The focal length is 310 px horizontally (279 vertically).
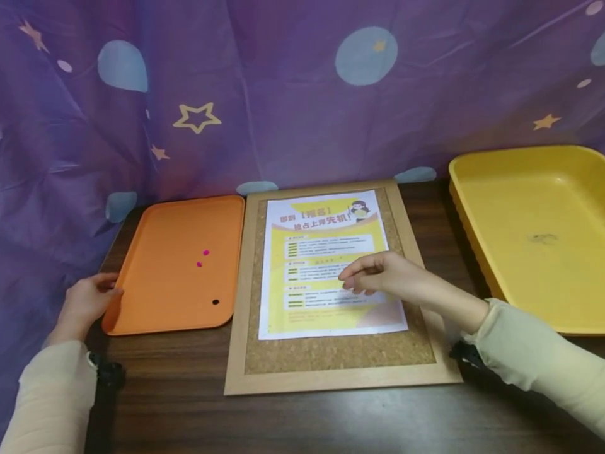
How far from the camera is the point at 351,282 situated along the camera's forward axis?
388mm

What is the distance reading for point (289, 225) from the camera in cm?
57.3

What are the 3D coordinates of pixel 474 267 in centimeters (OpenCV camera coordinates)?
(26.9, 7.0, 47.9)

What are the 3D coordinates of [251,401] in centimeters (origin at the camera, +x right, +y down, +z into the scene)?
(-6.6, 25.3, 40.4)

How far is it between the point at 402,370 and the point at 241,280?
27.6 cm

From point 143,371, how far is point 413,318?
39.3 centimetres

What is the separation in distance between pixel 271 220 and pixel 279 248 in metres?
0.075

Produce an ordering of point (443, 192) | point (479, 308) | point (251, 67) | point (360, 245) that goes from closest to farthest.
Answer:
point (479, 308)
point (251, 67)
point (360, 245)
point (443, 192)

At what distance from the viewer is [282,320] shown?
0.454m

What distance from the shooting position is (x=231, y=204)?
633 millimetres

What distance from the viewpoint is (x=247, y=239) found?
1.844 feet

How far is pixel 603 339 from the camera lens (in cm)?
39.4

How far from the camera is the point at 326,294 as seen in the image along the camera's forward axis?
1.550 feet

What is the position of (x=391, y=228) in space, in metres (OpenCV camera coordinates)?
(0.156, 0.003, 0.537)

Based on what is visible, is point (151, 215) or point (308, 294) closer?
point (308, 294)

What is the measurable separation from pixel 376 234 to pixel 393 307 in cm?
14.2

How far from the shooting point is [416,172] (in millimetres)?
591

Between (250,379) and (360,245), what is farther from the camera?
(360,245)

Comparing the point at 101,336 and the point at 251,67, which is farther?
the point at 101,336

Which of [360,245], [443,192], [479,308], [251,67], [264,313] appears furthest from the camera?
[443,192]

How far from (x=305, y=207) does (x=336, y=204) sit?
6.0cm

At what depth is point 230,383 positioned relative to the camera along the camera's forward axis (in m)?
0.405

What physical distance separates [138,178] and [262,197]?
243 mm
